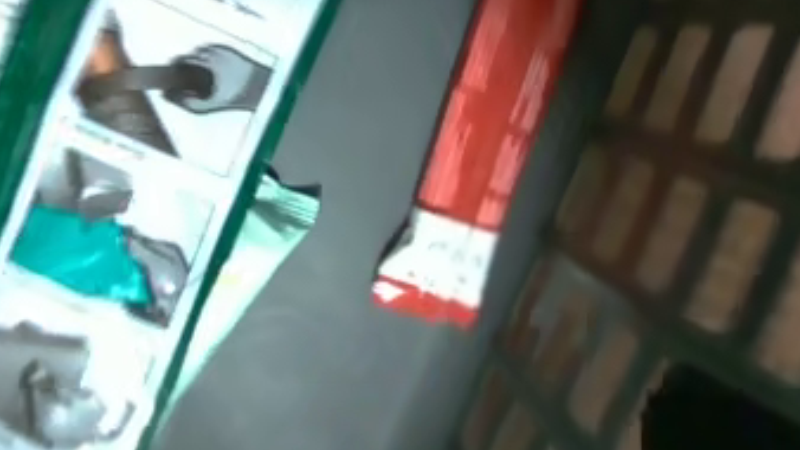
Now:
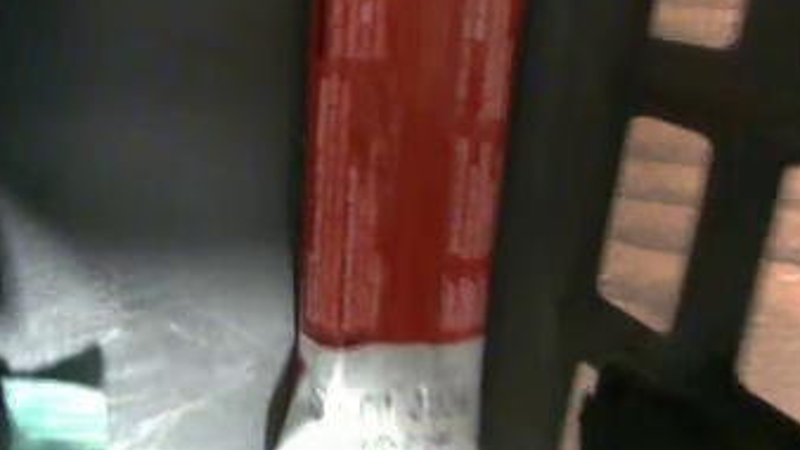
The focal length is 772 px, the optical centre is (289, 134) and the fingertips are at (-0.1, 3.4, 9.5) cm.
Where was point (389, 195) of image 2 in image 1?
[470, 148]
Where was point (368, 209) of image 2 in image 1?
[459, 151]
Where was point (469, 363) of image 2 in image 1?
[487, 244]
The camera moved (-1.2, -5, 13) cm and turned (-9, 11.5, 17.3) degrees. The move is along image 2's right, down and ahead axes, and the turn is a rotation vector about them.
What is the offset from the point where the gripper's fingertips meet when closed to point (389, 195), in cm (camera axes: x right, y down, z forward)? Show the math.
Match in image 1: (470, 148)
Lens distortion: small
Corrected for the turn = (470, 148) rotated by (9, -11.5, -17.3) degrees = (293, -2)
Parallax in y = -2 - 195 = -197 px
Pixels from centre = -2 - 134 = -136 px
Depth = (focal length · move down - pixels from centre · move ahead) / parallax = (772 · (-5) - (-136) · 13) / (-197) = (-3860 - (-1768)) / (-197) = -2092 / (-197) = 10.6 cm
Right of the camera = (x - centre x) · depth / focal length = (389 - 289) · 10.6 / 772 = 1.4 cm
Down from the camera = (y - centre y) · depth / focal length = (195 - 134) · 10.6 / 772 = 0.8 cm
Offset = (right, down, depth) - fingertips = (1.4, 0.8, 10.6) - (-0.1, 3.4, 9.5) = (1.5, -2.6, 1.1) cm
Would the fingertips close on that exact spot? no
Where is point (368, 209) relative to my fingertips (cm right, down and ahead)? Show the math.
Match in image 1: (459, 151)
Lens distortion: small
Corrected for the turn = (459, 151) rotated by (9, -11.5, -17.3) degrees = (284, 4)
Parallax in y = 4 - 209 = -205 px
Pixels from centre = 4 - 134 = -130 px
Depth = (focal length · move down - pixels from centre · move ahead) / parallax = (772 · (-5) - (-130) · 13) / (-205) = (-3860 - (-1690)) / (-205) = -2170 / (-205) = 10.6 cm
Right of the camera = (x - centre x) · depth / focal length = (368 - 289) · 10.6 / 772 = 1.1 cm
Down from the camera = (y - centre y) · depth / focal length = (209 - 134) · 10.6 / 772 = 1.0 cm
Offset = (right, down, depth) - fingertips = (1.1, 1.0, 10.6) - (-0.1, 3.4, 9.5) = (1.2, -2.4, 1.1) cm
Would the fingertips close on that exact spot? no
